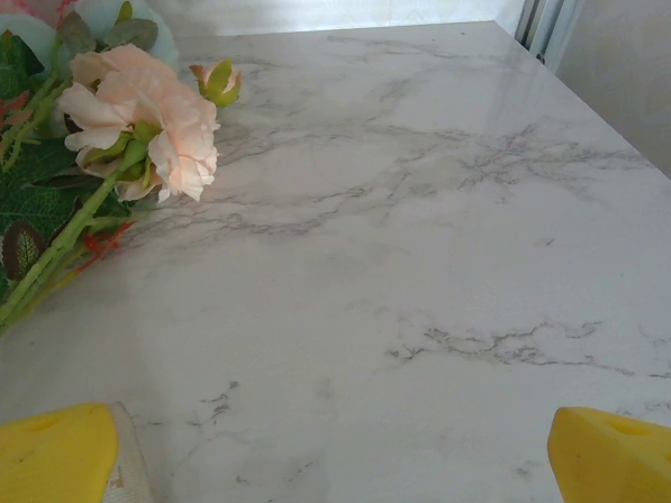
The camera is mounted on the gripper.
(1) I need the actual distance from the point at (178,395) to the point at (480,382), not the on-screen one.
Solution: Estimated: 120mm.
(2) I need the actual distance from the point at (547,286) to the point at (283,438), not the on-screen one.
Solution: Estimated: 141mm.
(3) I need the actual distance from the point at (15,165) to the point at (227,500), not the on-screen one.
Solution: Estimated: 183mm.
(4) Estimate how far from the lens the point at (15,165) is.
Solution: 209mm or so.
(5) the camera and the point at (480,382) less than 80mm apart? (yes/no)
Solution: No
